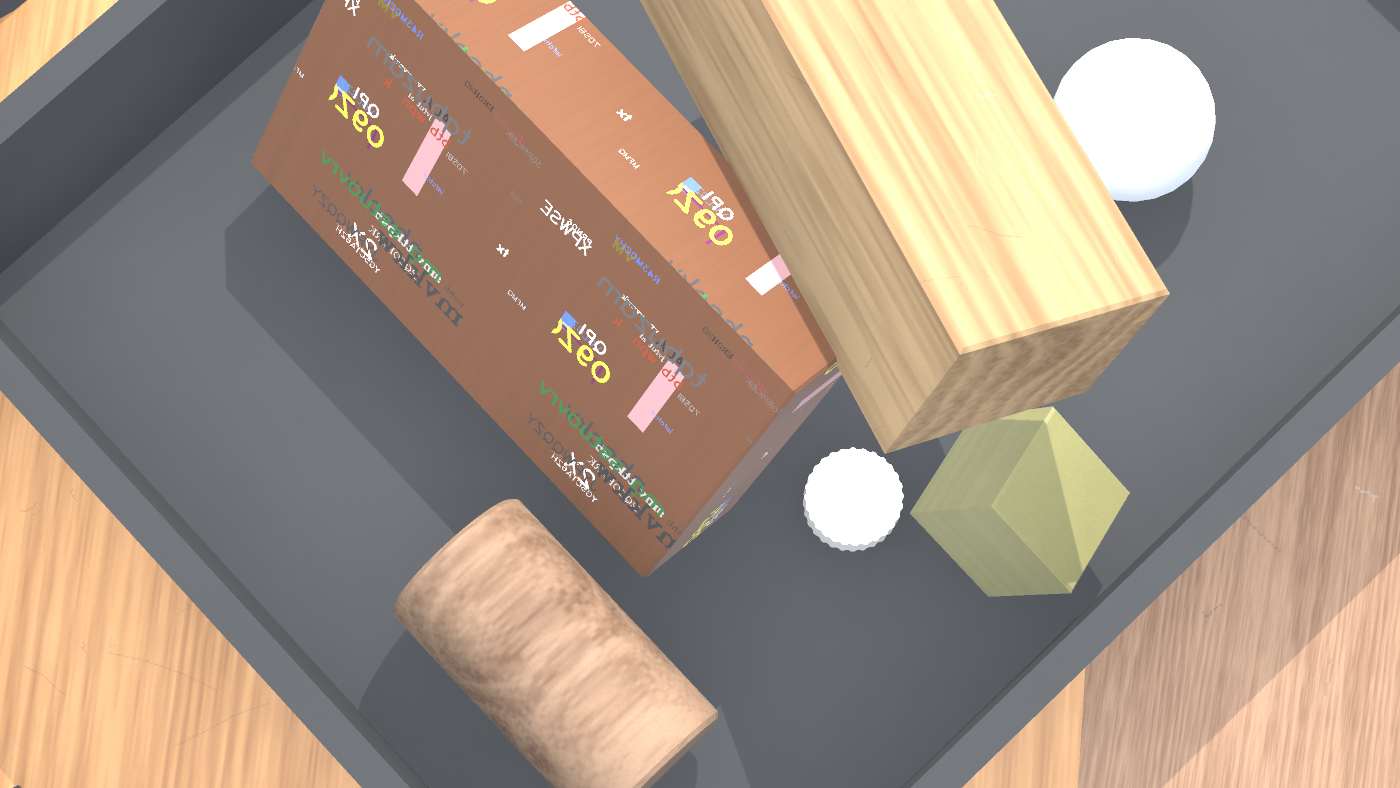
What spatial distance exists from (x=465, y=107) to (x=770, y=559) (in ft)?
0.521

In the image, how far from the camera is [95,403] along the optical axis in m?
0.733

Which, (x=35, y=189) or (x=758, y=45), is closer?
(x=758, y=45)

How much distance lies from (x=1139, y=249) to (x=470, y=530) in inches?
7.47

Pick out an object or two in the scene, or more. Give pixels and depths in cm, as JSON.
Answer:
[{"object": "ball", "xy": [1139, 116], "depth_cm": 70.3}, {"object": "cap", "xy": [853, 499], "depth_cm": 71.5}]

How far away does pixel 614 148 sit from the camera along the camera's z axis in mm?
651

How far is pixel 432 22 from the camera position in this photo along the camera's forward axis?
650 mm

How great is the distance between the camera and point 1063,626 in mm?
721

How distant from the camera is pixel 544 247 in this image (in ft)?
2.177

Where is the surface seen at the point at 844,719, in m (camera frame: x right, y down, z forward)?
(0.040, 0.091, 0.716)

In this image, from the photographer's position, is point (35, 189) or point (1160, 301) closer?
point (1160, 301)

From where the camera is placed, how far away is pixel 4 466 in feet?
2.403

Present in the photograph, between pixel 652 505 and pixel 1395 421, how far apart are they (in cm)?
21.9

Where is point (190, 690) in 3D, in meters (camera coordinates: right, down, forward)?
(-0.143, 0.083, 0.720)

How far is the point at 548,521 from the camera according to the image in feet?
2.384

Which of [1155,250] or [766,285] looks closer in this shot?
[766,285]

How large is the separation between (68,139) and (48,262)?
0.170 feet

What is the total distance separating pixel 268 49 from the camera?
75.3 centimetres
